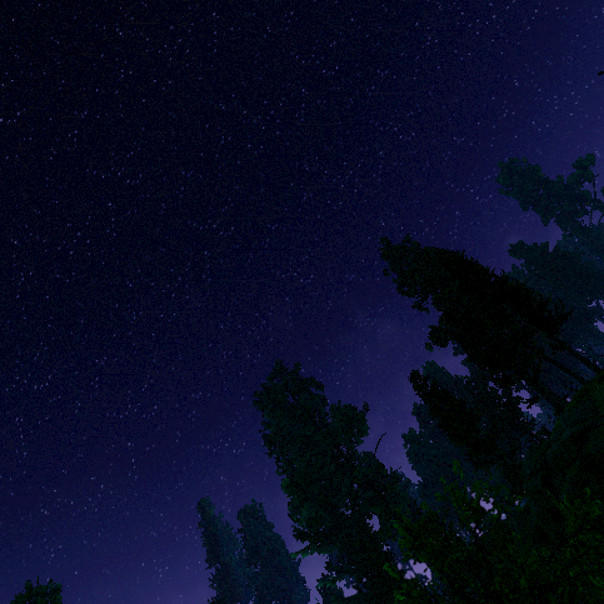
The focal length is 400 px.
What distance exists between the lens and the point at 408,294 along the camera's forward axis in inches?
2479

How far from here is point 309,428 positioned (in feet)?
259

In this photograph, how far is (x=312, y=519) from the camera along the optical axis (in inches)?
3096

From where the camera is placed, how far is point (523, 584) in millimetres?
8861

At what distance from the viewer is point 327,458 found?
267 feet

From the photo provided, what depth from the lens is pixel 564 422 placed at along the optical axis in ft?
83.4

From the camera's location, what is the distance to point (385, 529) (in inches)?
2928
